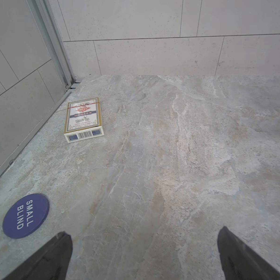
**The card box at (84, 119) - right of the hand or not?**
no

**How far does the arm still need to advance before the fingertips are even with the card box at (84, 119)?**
7.5 inches

